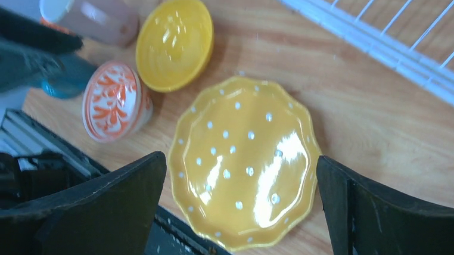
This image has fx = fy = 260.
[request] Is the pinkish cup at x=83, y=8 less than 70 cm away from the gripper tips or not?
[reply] Yes
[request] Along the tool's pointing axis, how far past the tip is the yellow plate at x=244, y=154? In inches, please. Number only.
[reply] 3.5
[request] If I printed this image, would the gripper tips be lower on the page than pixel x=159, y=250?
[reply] No
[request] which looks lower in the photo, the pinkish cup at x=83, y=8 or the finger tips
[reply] The finger tips
